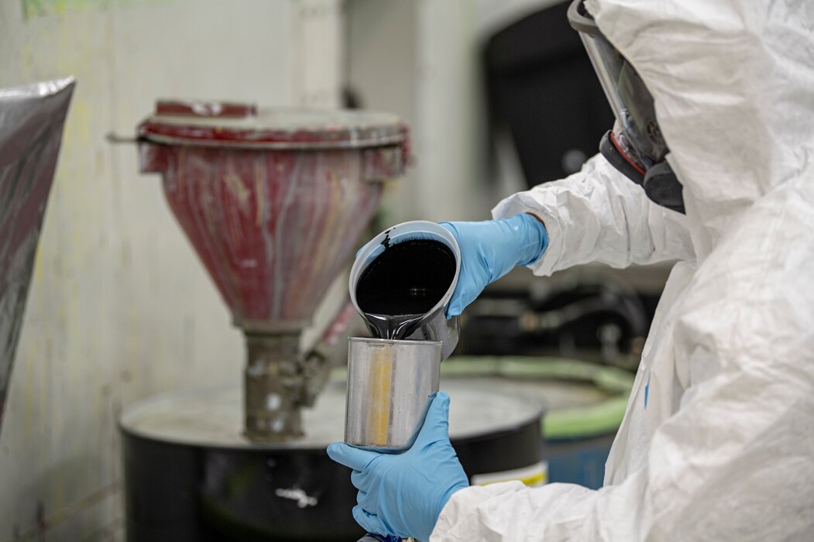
Input: What's the distance to the metal spray gun cup @ (389, 392) from the camera position? Give it in metres.
Output: Approx. 1.35 m
Input: How much is the distance from the metal spray gun cup @ (389, 392) to the metal paint can @ (436, 312)? Give it in metres.
Output: Approx. 0.09 m
Input: I'm checking: the metal paint can @ (436, 312) further than 0.86 m from the camera?
Output: Yes
Input: From the viewpoint of this shot, is the funnel lid @ (268, 127) under 1 m away?
Output: No
